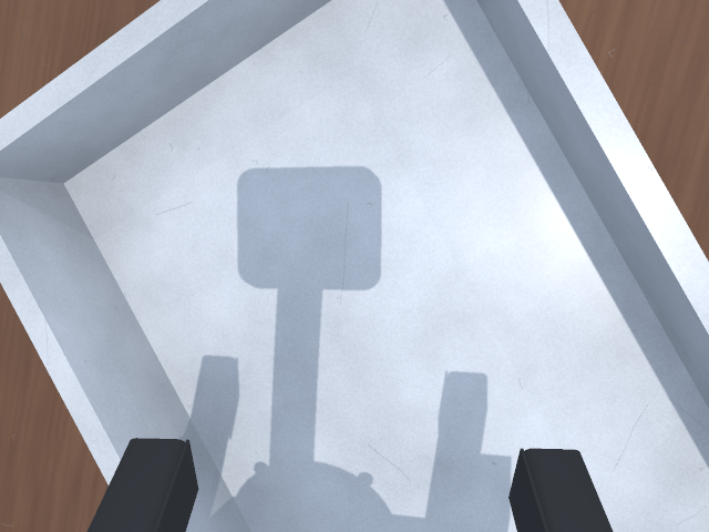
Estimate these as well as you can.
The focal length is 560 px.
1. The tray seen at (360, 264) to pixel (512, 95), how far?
7.4 cm
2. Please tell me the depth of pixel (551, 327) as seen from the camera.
18.1 cm
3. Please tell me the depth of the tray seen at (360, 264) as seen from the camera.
19.1 cm
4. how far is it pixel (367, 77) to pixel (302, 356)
9.9 cm
